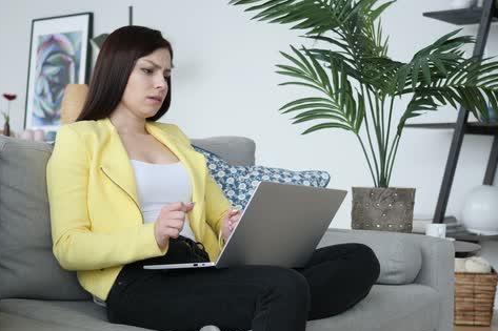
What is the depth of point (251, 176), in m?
2.377
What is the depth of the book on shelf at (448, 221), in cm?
383.4
